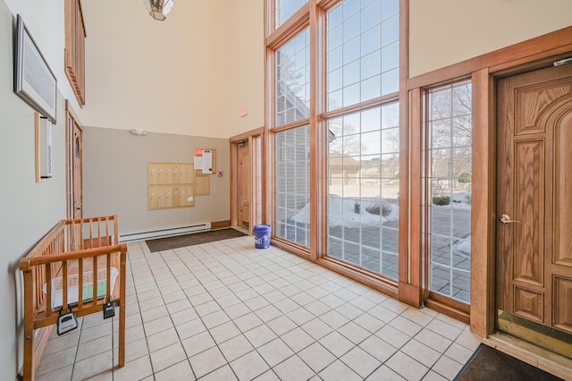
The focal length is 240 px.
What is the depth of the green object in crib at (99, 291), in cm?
171.2
